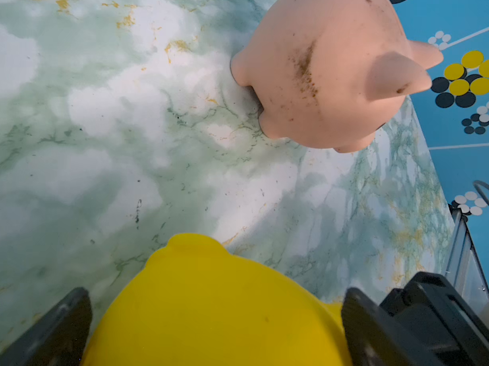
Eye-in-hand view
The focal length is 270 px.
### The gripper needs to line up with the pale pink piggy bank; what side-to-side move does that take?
About 7.1 centimeters right.

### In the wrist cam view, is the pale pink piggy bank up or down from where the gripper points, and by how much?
6.0 centimeters up.

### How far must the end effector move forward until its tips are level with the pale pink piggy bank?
That'd be 9.9 centimeters.

